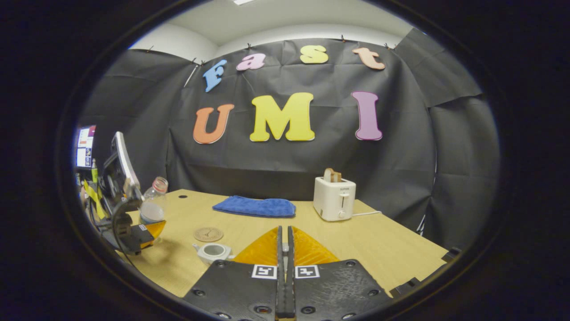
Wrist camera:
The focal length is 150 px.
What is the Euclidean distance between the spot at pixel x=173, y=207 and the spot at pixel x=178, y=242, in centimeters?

about 32.8 cm

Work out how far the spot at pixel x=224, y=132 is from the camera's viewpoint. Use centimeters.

about 80.4 cm

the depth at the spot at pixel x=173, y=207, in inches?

about 20.7 in

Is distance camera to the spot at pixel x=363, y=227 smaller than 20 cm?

no

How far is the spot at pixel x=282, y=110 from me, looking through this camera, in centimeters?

about 70.6 cm

